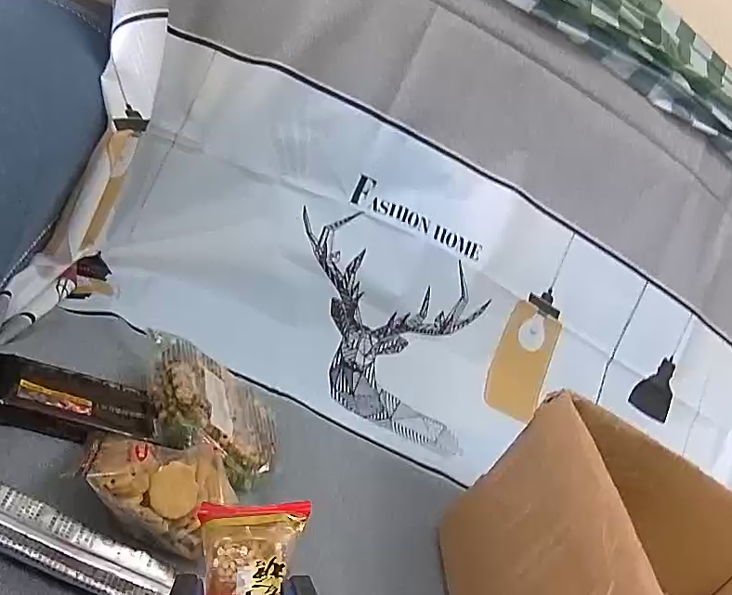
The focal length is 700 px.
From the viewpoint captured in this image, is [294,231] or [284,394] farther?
[294,231]

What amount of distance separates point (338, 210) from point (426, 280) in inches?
3.90

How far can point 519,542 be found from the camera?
1.183 ft

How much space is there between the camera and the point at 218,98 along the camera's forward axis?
0.561 metres

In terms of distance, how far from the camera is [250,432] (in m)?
0.369

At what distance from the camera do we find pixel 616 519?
300 mm

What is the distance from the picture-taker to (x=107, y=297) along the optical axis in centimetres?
47.6

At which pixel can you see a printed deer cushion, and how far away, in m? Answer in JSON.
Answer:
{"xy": [406, 252], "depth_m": 0.608}

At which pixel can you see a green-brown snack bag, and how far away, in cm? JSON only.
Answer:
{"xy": [211, 398], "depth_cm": 36.0}

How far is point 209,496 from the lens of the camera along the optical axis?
285mm

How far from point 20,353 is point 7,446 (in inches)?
3.14

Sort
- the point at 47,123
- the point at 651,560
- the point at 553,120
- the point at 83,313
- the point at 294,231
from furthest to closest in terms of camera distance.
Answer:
1. the point at 553,120
2. the point at 294,231
3. the point at 651,560
4. the point at 83,313
5. the point at 47,123

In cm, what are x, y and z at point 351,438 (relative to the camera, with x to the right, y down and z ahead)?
(-1.0, 9.9, 48.2)

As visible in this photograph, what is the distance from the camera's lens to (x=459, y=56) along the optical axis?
609mm

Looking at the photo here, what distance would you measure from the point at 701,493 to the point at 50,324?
18.42 inches

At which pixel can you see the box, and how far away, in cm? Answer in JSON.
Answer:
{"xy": [590, 549], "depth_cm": 30.4}

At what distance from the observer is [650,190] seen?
26.42 inches

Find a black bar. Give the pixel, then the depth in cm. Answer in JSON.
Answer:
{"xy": [60, 398], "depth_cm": 33.1}

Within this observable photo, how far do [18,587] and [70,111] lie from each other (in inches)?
11.29

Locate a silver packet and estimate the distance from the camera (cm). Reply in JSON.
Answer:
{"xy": [23, 525], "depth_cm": 25.1}

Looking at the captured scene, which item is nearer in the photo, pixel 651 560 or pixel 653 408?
pixel 651 560

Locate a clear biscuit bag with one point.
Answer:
(162, 496)

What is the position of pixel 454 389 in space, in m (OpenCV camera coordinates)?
(0.080, 0.081, 0.616)
